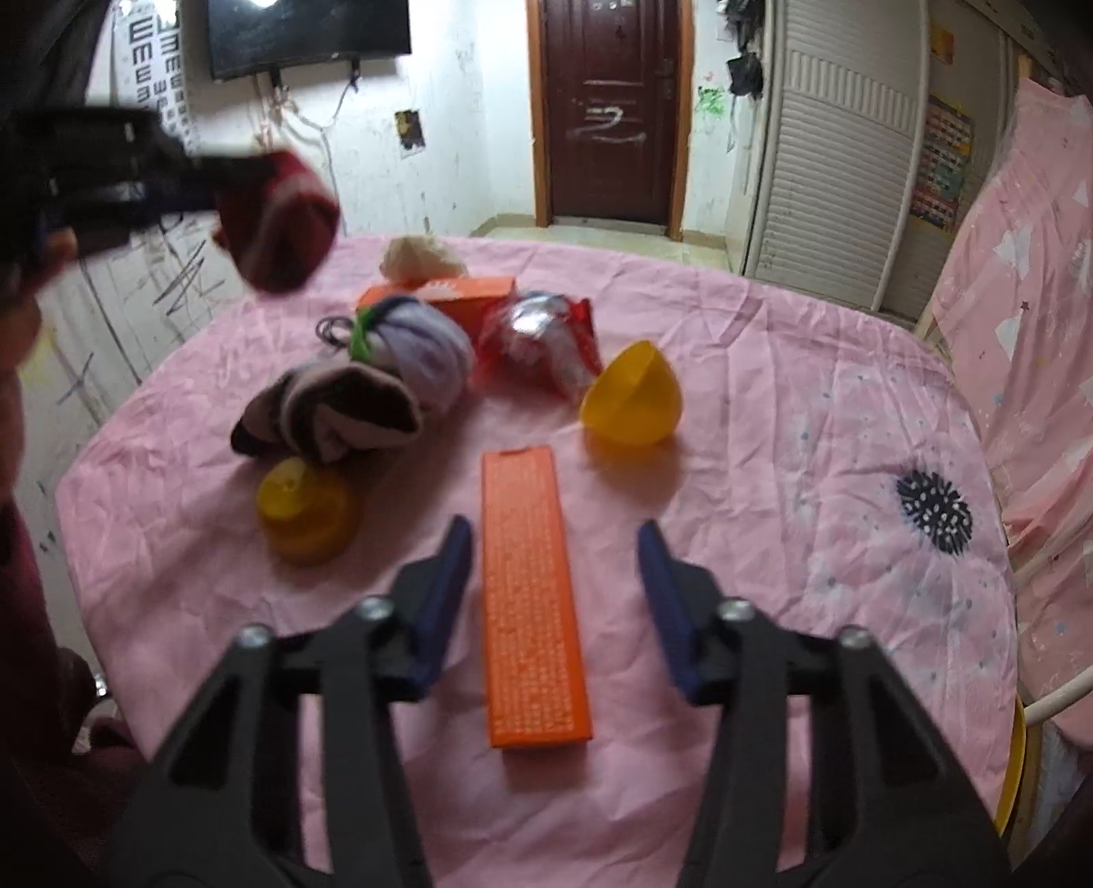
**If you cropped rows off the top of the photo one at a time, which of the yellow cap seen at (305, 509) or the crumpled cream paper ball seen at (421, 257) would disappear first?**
The crumpled cream paper ball

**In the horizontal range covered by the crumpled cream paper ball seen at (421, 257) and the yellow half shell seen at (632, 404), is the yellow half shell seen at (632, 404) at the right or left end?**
Right

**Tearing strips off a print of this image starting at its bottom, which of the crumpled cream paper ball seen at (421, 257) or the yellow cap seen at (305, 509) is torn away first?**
The yellow cap

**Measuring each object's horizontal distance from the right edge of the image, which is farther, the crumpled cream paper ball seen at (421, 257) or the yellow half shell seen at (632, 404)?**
The crumpled cream paper ball

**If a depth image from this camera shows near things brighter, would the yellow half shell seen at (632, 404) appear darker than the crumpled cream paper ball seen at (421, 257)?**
No

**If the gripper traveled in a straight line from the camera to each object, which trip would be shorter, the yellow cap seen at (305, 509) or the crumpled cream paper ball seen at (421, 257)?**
The yellow cap

